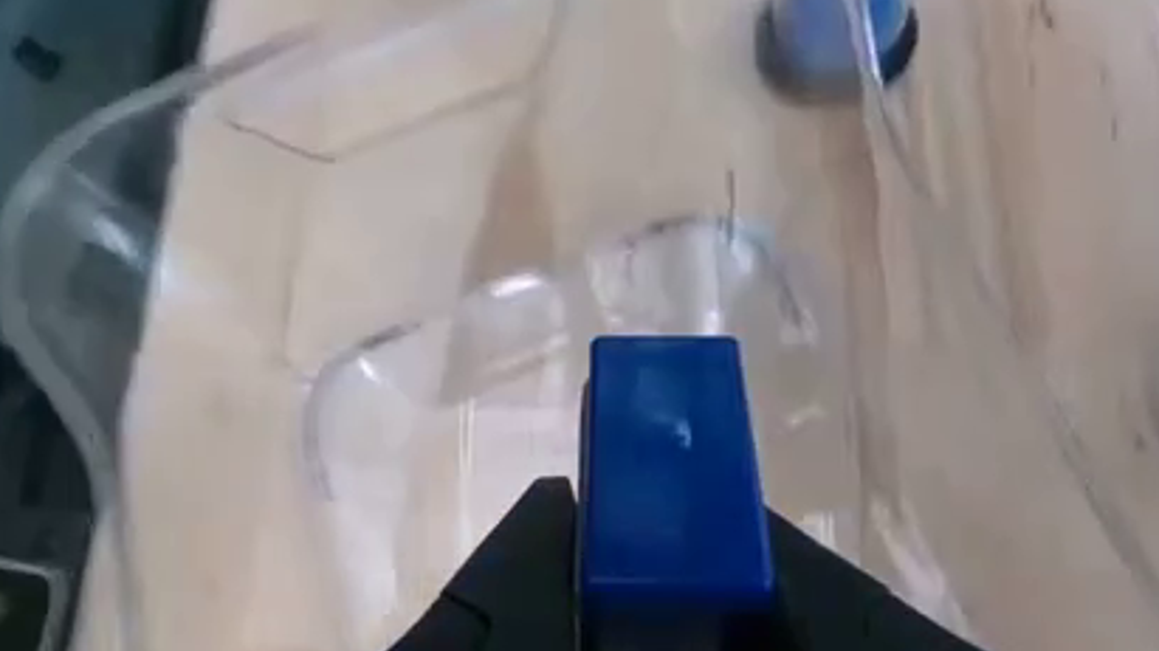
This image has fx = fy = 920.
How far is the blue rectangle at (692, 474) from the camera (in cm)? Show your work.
True span ≈ 1.6 cm
Edges: (582, 474), (757, 474)
Span in pixels = 757 − 582 = 175 px
Distance from the camera = focal length × true span / span in pixels = 920 × 1.6 / 175 = 8.4 cm
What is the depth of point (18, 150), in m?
1.382
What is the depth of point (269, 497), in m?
0.257
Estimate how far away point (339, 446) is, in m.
0.259
